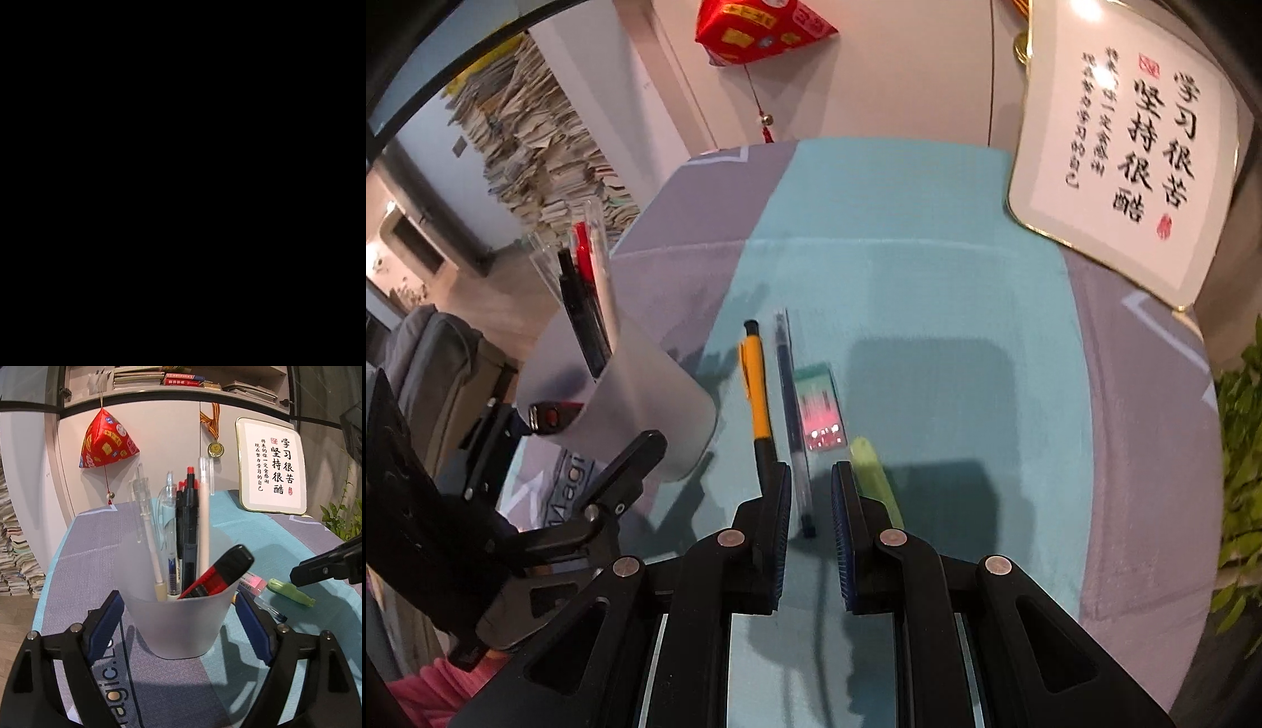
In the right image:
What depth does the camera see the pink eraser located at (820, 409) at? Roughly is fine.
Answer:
18 centimetres
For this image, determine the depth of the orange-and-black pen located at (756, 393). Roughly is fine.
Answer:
20 centimetres
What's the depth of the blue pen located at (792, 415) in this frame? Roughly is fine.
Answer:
19 centimetres
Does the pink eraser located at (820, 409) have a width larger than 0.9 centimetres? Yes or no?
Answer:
Yes
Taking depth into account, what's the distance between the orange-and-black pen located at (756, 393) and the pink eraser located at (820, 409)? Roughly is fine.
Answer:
4 centimetres
